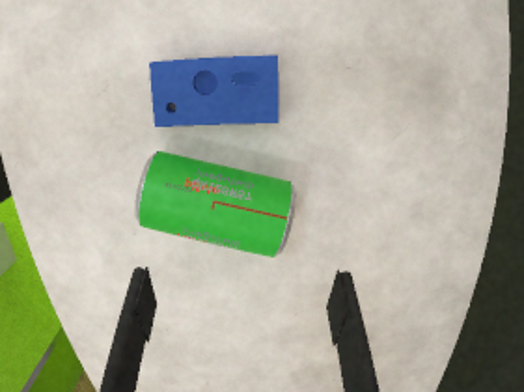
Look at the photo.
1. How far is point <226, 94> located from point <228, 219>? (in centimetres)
10
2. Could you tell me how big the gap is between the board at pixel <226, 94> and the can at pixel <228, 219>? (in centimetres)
2
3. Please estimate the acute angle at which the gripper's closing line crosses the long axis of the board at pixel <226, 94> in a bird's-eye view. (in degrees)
3
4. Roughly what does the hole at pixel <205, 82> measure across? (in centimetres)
2
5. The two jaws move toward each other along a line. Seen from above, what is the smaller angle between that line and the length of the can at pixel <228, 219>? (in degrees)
12
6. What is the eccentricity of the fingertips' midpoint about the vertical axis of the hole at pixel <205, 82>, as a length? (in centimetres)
7
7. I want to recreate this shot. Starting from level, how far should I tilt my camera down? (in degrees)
67
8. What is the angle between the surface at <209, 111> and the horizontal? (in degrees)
0
